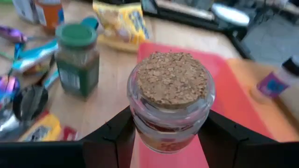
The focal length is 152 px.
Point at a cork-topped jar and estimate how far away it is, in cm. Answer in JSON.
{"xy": [170, 101], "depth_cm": 6.0}
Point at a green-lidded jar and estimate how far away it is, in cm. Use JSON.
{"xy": [76, 59], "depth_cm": 18.1}
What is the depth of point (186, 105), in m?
0.061
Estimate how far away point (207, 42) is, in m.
0.500
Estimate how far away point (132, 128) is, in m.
0.085
